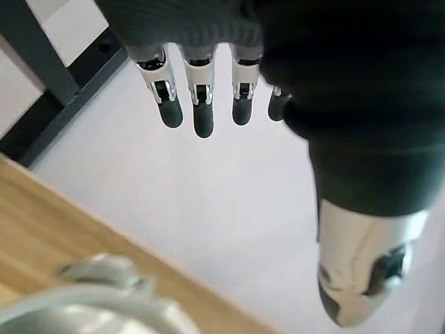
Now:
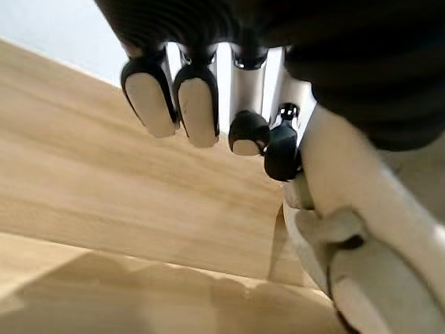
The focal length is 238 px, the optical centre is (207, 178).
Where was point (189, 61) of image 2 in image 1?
on the gripper
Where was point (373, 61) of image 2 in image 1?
on the gripper
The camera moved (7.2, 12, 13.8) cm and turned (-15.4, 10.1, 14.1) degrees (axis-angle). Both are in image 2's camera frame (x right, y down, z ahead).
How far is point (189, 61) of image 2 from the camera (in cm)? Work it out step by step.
Match in image 1: it moves with the camera, so can't triangulate
Depth ≈ 7.8 cm
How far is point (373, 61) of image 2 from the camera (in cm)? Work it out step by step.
Match in image 1: it moves with the camera, so can't triangulate
Depth ≈ 4.6 cm
